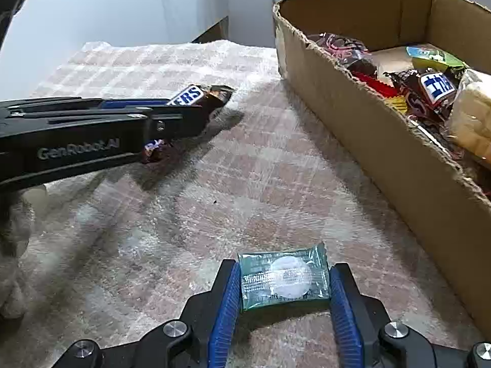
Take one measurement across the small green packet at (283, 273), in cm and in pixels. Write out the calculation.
Real span ≈ 2.1 cm
Edges: (280, 251), (287, 302)
Span in pixels = sqrt((287 - 280)^2 + (302 - 251)^2) = 51 px
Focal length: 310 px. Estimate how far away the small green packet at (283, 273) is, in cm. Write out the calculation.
Distance = focal length * real span / span in pixels = 310 * 2.1 / 51 = 12.8 cm
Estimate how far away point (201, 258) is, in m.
0.143
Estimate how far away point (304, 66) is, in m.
0.164
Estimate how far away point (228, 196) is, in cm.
16.4
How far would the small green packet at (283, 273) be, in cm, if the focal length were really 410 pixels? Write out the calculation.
Distance = focal length * real span / span in pixels = 410 * 2.1 / 51 = 16.9 cm
